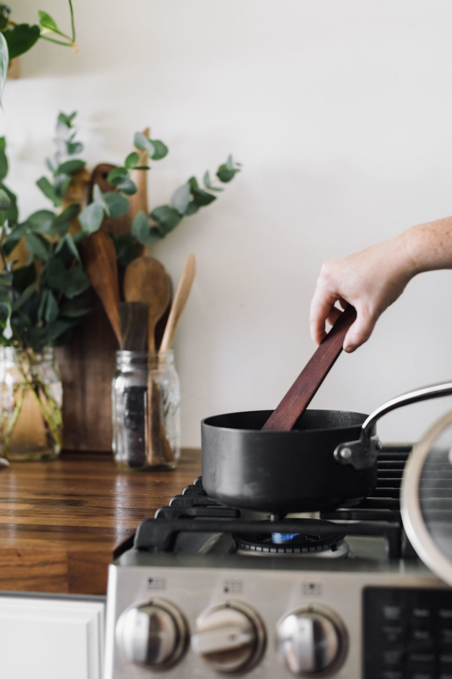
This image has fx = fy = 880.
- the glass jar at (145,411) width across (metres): 0.097
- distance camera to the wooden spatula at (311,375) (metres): 0.945
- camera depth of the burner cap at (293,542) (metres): 0.916
